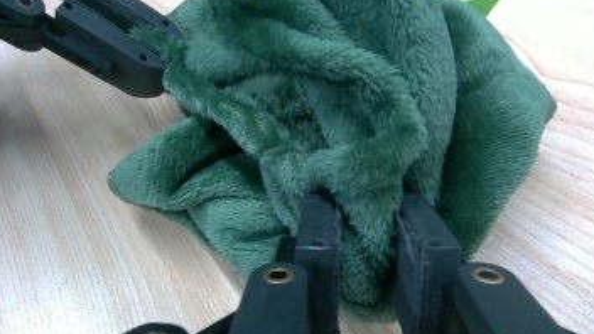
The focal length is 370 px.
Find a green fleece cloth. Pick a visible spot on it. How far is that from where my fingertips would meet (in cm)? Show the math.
Where the fingertips would meet: pixel (357, 215), depth ≈ 11.2 cm
Green fleece cloth: pixel (361, 95), depth ≈ 8.5 cm
Ahead = object depth - fingertip depth = 8.5 - 11.2 = -2.7 cm
Right of the fingertips ≈ -0.1 cm
Down from the fingertips ≈ -2.9 cm
Distance = √(ahead² + right² + down²) = √((-2.7)² + (-0.1)² + (-2.9)²) = 4.0 cm
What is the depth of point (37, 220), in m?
0.172
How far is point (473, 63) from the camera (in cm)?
10.1
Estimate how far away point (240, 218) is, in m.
0.117
